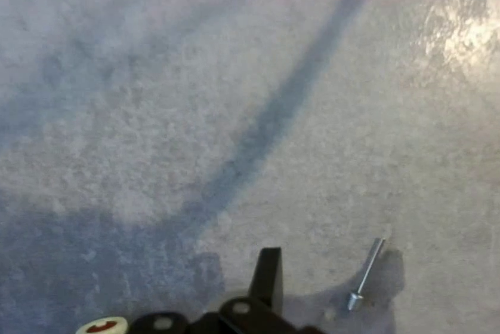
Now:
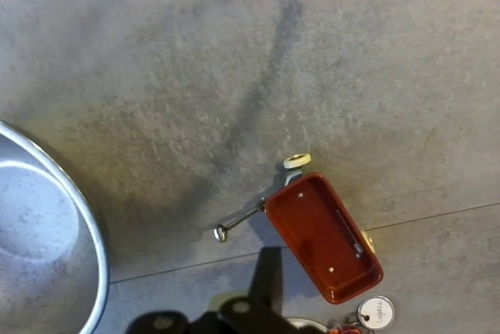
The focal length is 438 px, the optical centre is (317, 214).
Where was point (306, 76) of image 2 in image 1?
[137, 198]
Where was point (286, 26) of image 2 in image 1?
[111, 117]
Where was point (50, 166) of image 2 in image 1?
out of view
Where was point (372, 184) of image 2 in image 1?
out of view
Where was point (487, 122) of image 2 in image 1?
[410, 299]
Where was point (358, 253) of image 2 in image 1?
out of view
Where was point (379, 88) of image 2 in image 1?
[255, 231]
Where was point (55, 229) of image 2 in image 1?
out of view
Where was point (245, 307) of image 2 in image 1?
on the gripper
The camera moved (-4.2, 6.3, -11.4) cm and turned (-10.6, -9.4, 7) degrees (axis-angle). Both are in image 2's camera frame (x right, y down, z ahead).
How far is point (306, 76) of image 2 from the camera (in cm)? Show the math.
In image 1: (137, 198)
Lens distortion: small
Corrected for the turn = (137, 198) rotated by (10.6, 9.4, -7) degrees = (208, 136)
Parallax in x = 208 - 306 = -98 px
Pixels from centre = 208 - 317 = -109 px
Depth = (focal length × move right - pixels from centre × move ahead) / parallax = (438 × (-4.2) - (-109) × (-11.4)) / (-98) = (-1839.6 - 1242.6) / (-98) = -3082.2 / (-98) = 31.5 cm
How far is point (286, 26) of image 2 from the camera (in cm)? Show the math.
In image 1: (111, 117)
Lens distortion: small
Corrected for the turn = (111, 117) rotated by (10.6, 9.4, -7) degrees = (170, 59)
Parallax in x = 170 - 286 = -116 px
Pixels from centre = 170 - 317 = -147 px
Depth = (focal length × move right - pixels from centre × move ahead) / parallax = (438 × (-4.2) - (-147) × (-11.4)) / (-116) = (-1839.6 - 1675.8) / (-116) = -3515.4 / (-116) = 30.3 cm
